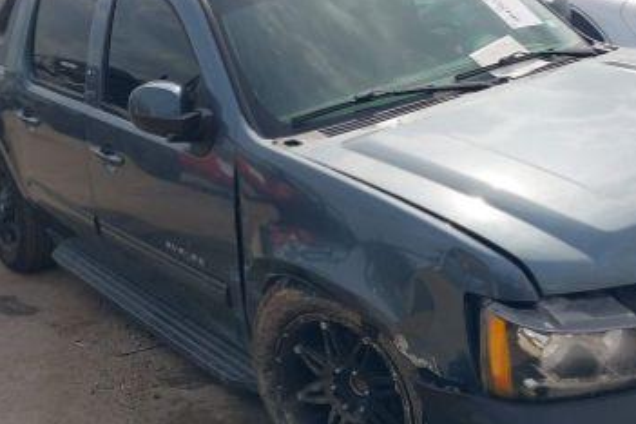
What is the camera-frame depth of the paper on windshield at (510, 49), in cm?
379.9
